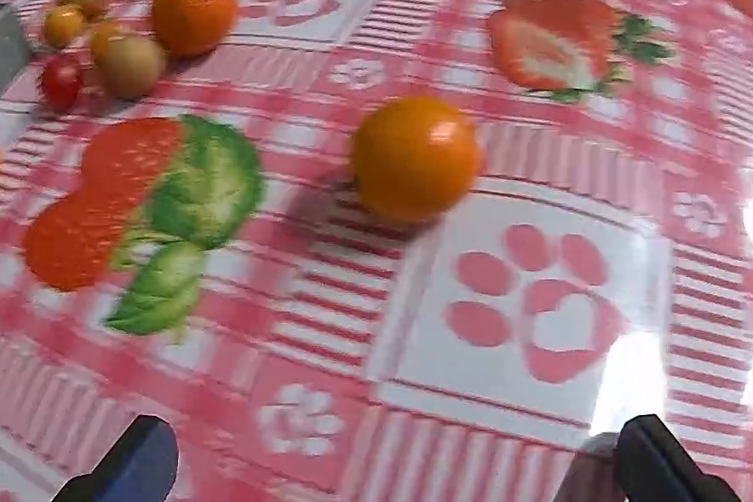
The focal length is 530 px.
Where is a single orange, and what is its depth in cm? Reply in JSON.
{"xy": [415, 158], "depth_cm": 12.8}
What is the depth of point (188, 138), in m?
0.172
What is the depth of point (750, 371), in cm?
12.2
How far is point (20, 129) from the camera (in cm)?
18.6
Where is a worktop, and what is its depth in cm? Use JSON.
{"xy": [579, 218], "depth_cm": 14.9}
